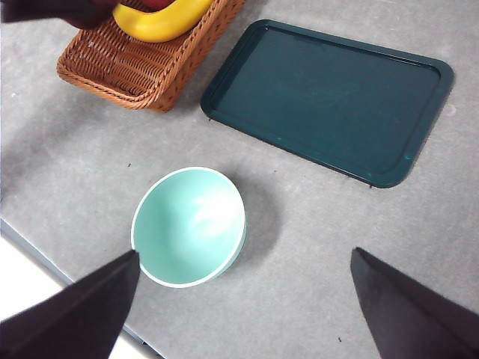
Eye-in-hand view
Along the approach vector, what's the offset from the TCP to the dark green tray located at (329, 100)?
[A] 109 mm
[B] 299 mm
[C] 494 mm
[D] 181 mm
[B]
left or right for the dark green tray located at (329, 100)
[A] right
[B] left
[A]
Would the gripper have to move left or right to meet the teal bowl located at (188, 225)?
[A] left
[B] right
[A]
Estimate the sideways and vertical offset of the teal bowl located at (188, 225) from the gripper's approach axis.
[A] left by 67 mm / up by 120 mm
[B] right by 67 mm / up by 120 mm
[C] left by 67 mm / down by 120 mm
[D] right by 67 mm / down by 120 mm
[C]
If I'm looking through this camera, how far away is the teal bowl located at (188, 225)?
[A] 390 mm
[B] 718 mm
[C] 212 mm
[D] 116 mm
[A]
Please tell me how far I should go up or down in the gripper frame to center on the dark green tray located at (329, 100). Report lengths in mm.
Up by 14 mm.
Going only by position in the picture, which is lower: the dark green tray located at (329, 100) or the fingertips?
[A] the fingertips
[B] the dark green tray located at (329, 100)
[A]
